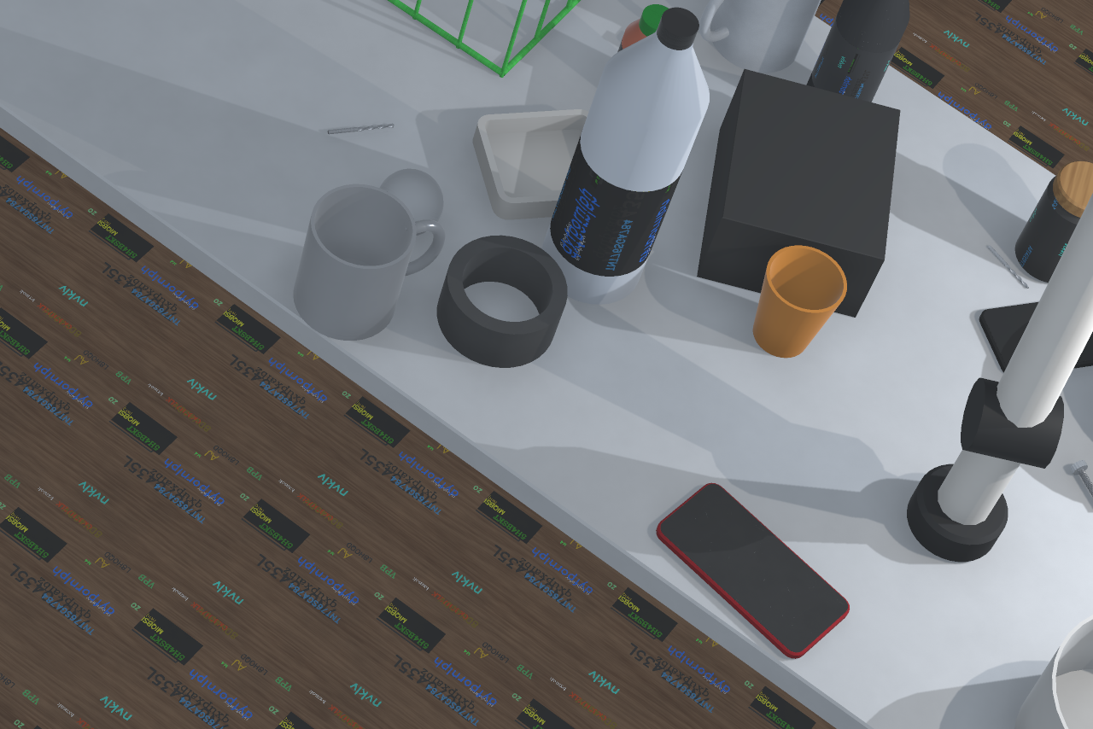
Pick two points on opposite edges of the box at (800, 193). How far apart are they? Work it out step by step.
Physical size: about 15.9 cm
Edge pixels: (713, 171), (888, 216)
Size in pixels = sqrt((888 - 713)^2 + (216 - 171)^2) = 181 px
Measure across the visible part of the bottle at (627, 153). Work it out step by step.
Physical size: about 8.6 cm
Edge pixels: (579, 136), (681, 172)
Size in pixels = sqrt((681 - 579)^2 + (172 - 136)^2) = 108 px
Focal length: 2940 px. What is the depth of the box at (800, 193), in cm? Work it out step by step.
Depth = focal length * physical size / size in pixels = 2940 * 15.9 / 181 = 258.3 cm
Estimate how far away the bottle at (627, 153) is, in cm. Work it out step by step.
Depth = focal length * physical size / size in pixels = 2940 * 8.6 / 108 = 234.1 cm
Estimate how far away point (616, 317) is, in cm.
248.4
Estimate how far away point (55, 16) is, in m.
2.542
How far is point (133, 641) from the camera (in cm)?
297.9
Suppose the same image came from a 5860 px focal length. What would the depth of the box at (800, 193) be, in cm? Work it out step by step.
Depth = focal length * physical size / size in pixels = 5860 * 15.9 / 181 = 514.8 cm
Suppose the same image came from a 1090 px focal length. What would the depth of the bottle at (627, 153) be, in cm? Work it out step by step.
Depth = focal length * physical size / size in pixels = 1090 * 8.6 / 108 = 86.8 cm
